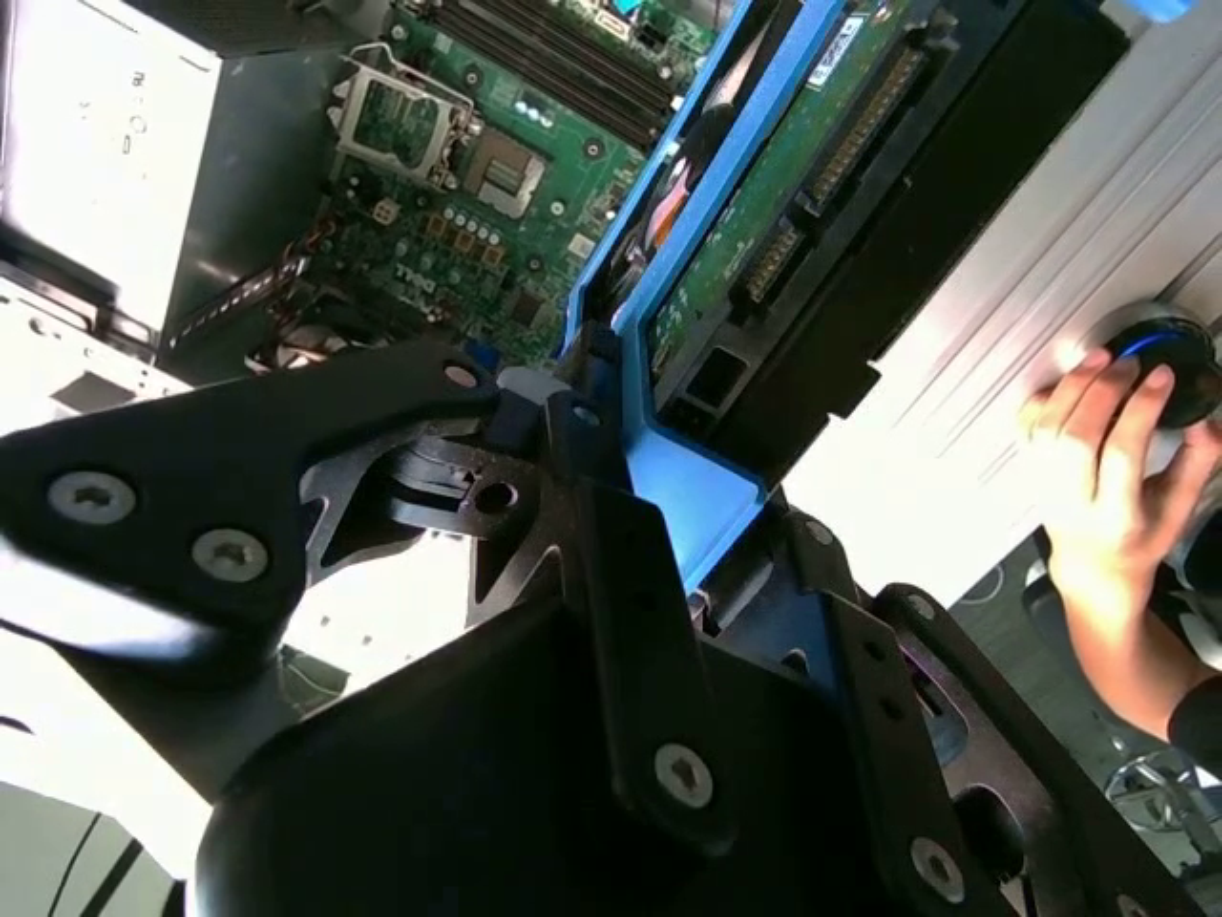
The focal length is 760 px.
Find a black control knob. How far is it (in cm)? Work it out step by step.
Position in the image: (1156, 333)
Edge pixels: (1129, 306), (1209, 413)
Apparent size = √((1209 − 1129)² + (413 − 306)²) = 134 px
True size ≈ 7.4 cm
Distance from the camera = focal length × true size ÷ apparent size = 760 × 7.4 ÷ 134 = 42.0 cm
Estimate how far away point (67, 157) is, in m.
0.309
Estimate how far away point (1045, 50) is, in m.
0.092
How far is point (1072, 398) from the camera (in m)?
0.440
